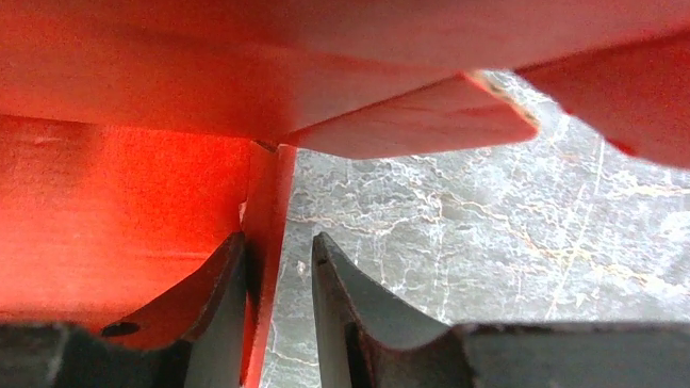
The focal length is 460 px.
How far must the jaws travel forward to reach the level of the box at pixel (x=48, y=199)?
Estimated 0.8 centimeters.
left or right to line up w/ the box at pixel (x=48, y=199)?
Left for the box at pixel (x=48, y=199).
